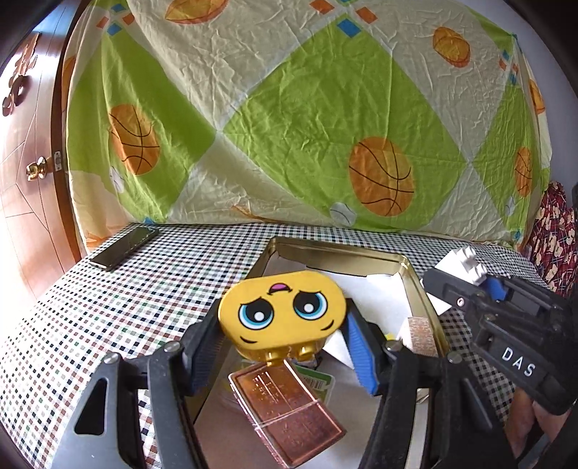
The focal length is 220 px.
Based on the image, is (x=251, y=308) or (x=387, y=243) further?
(x=387, y=243)

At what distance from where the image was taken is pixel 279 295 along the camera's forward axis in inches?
4.18

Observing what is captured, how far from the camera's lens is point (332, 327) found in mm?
96

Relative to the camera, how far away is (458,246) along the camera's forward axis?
42.4cm

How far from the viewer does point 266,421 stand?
0.317 ft

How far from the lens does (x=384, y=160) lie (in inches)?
14.60

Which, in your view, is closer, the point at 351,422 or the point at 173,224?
the point at 351,422

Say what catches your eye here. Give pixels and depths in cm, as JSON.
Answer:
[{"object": "small-checked cloth", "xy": [108, 299], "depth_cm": 23.1}, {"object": "flat copper-coloured rectangular slab", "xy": [285, 411], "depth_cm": 10.4}, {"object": "green-labelled packet", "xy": [318, 380], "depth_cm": 14.1}, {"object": "glossy yellow oval toy case", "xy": [283, 313], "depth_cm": 10.0}]

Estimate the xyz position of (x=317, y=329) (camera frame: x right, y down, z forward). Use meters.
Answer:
(0.016, 0.038, 0.095)

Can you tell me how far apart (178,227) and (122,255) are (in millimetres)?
154

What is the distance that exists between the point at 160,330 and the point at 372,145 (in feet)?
1.450

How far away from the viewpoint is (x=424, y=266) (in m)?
0.352

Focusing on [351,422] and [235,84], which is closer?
[351,422]

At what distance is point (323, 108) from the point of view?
0.330m

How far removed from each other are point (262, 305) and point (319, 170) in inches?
13.47

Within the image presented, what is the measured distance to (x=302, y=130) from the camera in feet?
1.156

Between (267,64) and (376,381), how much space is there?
437 millimetres

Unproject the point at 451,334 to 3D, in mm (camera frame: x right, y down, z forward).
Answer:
(216, 113, 205)
